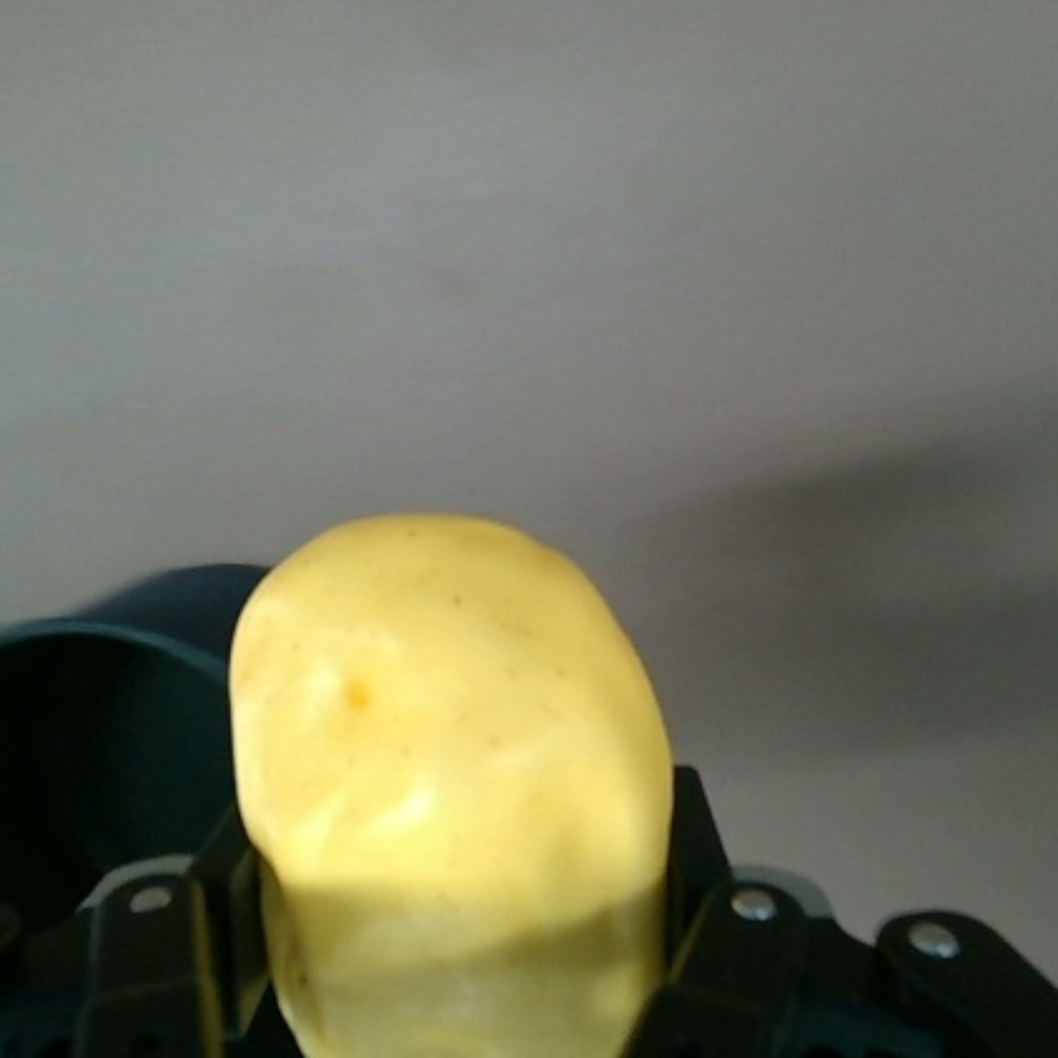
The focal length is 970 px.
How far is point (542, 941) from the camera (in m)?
0.12
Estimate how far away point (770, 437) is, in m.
0.31
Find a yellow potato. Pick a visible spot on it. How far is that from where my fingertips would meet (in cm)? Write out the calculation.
Where the fingertips would meet: at (483, 813), depth ≈ 16.4 cm
Yellow potato: at (455, 745), depth ≈ 11.5 cm
Forward = object depth − fingertip depth = 11.5 − 16.4 = -4.9 cm
Right of the fingertips ≈ 0.0 cm
Down from the fingertips ≈ -2.6 cm
Straight-line distance = √(forward² + right² + down²) = √((-4.9)² + 0.0² + (-2.6)²) = 5.5 cm
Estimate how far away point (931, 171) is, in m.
0.29
